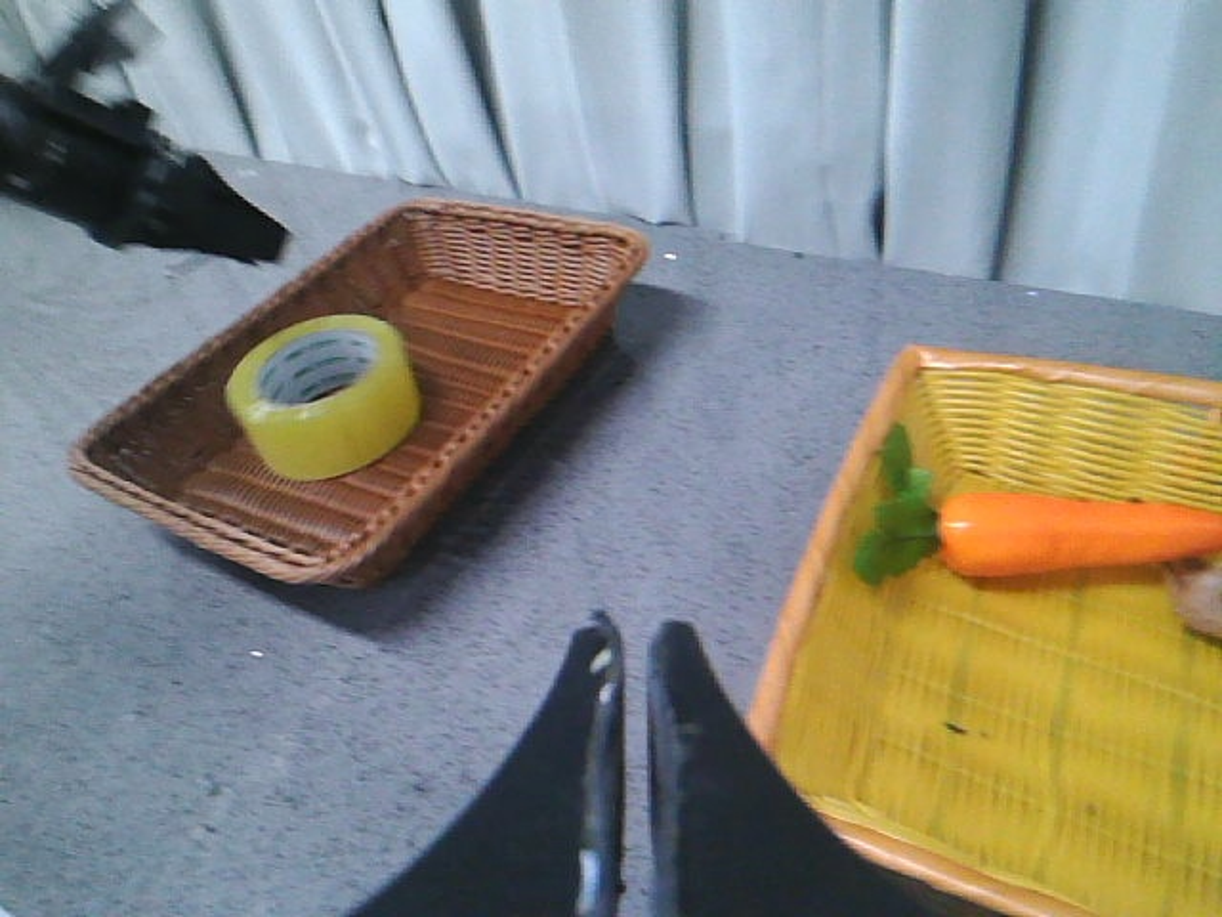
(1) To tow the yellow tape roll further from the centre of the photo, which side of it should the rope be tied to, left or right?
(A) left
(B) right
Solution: A
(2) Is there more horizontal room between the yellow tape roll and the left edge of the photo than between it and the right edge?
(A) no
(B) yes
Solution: A
